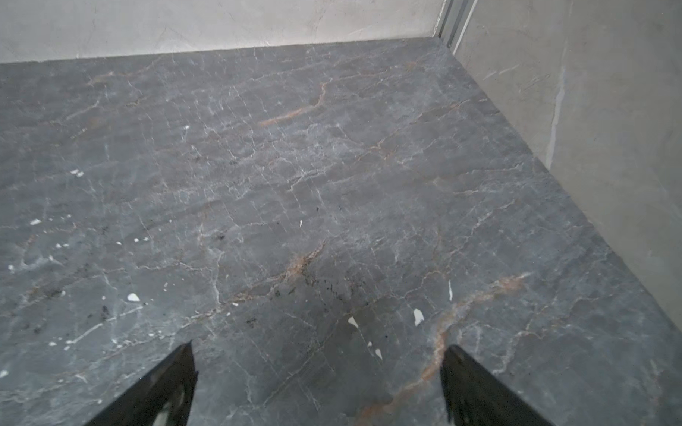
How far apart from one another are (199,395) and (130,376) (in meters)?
0.05

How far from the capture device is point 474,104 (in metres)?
0.33

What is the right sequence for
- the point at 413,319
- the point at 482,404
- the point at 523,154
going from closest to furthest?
the point at 482,404
the point at 413,319
the point at 523,154

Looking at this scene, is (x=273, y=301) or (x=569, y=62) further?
(x=569, y=62)

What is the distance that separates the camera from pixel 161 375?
0.220ft

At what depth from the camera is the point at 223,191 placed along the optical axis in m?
0.23

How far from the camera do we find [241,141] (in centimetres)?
26.3

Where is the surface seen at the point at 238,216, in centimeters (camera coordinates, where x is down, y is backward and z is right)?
(0.3, -21.5, -9.2)

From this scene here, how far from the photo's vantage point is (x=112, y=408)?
56 mm

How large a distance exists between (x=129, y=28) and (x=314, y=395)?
48.9cm

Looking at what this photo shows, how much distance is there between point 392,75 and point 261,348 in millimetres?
345

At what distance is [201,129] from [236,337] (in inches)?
8.41

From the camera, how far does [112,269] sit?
0.18 meters

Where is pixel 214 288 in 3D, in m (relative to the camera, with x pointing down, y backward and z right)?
(0.053, -0.181, -0.096)

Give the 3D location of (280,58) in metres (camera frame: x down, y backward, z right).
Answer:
(-0.208, -0.354, -0.088)

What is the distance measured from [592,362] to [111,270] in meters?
0.35

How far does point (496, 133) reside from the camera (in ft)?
0.99

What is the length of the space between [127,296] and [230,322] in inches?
3.17

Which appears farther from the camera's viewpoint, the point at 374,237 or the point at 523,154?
the point at 523,154

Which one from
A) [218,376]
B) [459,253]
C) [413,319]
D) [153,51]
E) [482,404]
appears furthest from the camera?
[153,51]

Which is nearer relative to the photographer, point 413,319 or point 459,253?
point 413,319

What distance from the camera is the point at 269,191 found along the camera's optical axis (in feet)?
0.76

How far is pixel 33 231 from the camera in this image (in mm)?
189
